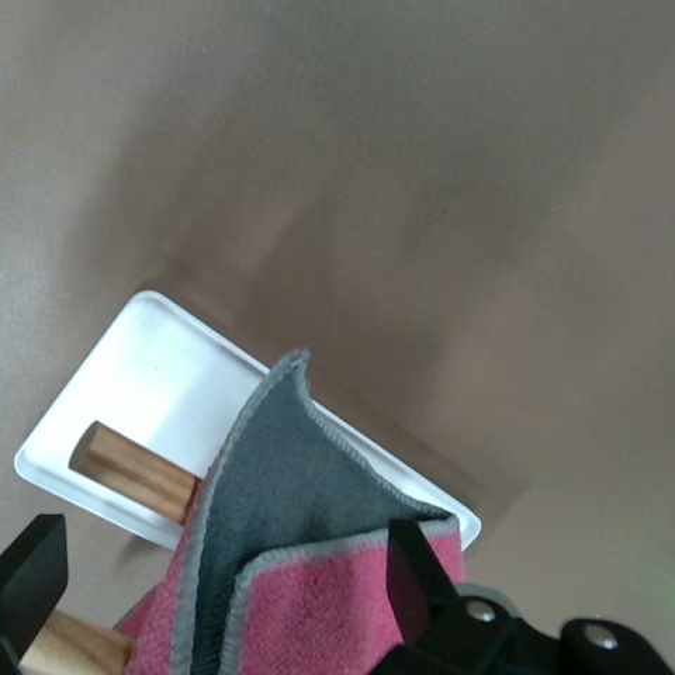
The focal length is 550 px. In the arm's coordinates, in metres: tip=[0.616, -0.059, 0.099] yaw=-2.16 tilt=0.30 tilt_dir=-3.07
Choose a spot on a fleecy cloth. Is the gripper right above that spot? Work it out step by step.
Fleecy cloth: pixel (291, 512)
Where the gripper would land: (228, 549)
Error right in the image: about 0.020 m
Error up in the image: about 0.006 m
Image right, in the arm's axes = (cos(yaw), sin(yaw)) = (cos(-2.16), sin(-2.16)) = (-0.556, -0.831)
Image up, in the arm's axes = (-sin(yaw), cos(yaw)) = (0.831, -0.556)
Move = error right * image right + error up * image up = 0.020 * (-0.556, -0.831) + 0.006 * (0.831, -0.556) = (-0.006, -0.020) m
Target = tip + move = (0.616, -0.059) + (-0.006, -0.020) = (0.610, -0.079) m
Distance to move = sqrt((-0.006)^2 + (-0.020)^2) = 0.021 m
Lined up (within 0.02 m)? 0.021 >= 0.02, so no
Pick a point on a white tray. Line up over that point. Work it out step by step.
White tray: pixel (161, 378)
Where the gripper would land: (228, 549)
Error right in the image: about -0.018 m
Error up in the image: about 0.017 m
Image right, in the arm's axes = (cos(yaw), sin(yaw)) = (cos(-2.16), sin(-2.16)) = (-0.556, -0.831)
Image up, in the arm's axes = (-sin(yaw), cos(yaw)) = (0.831, -0.556)
Move = error right * image right + error up * image up = -0.018 * (-0.556, -0.831) + 0.017 * (0.831, -0.556) = (0.024, 0.006) m
Target = tip + move = (0.616, -0.059) + (0.024, 0.006) = (0.640, -0.053) m
Distance to move = sqrt(0.024^2 + 0.006^2) = 0.025 m
Already lined up (within 0.02 m)? 0.025 >= 0.02, so no
